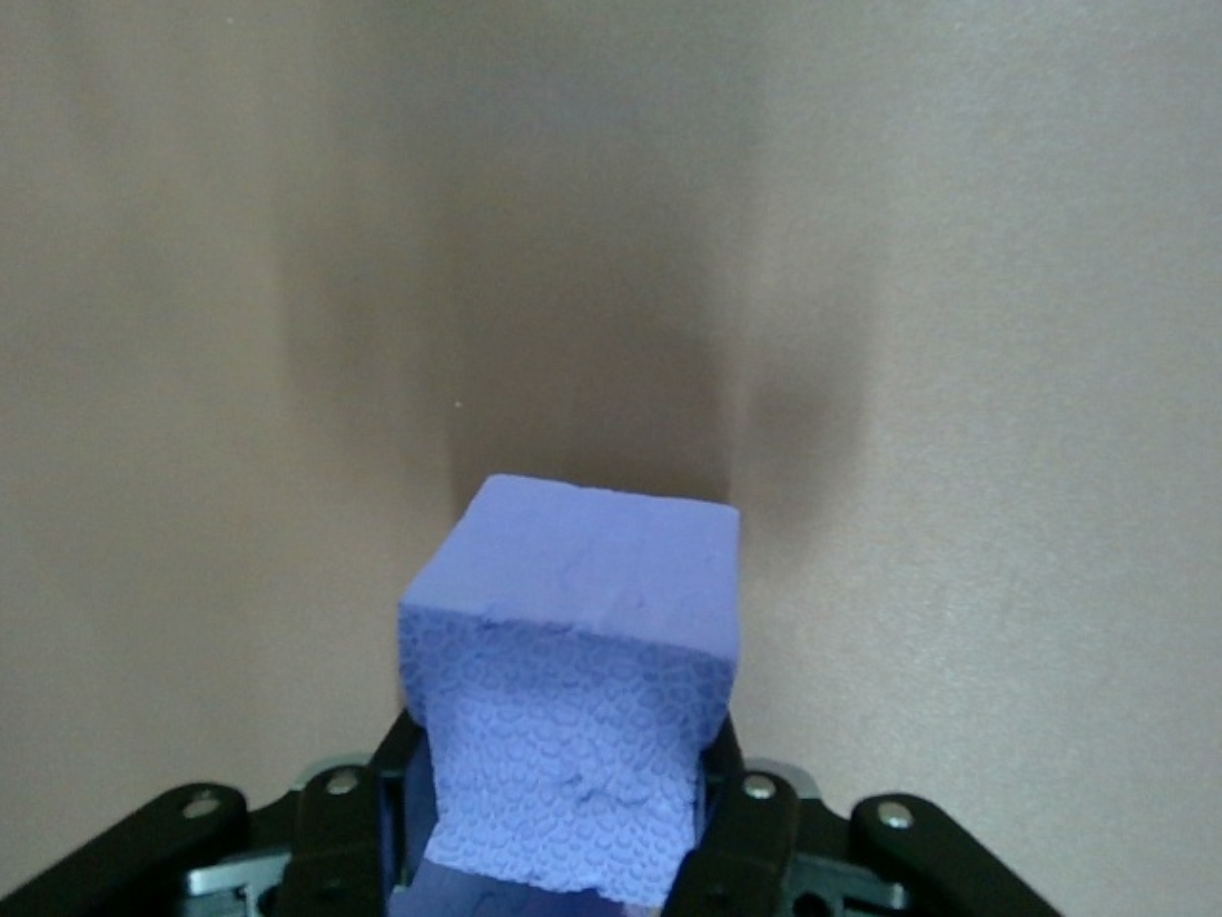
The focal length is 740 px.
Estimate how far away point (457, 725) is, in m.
0.128
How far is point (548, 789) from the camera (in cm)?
12.8
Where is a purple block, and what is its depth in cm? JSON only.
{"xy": [569, 619], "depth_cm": 12.0}
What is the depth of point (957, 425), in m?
0.165
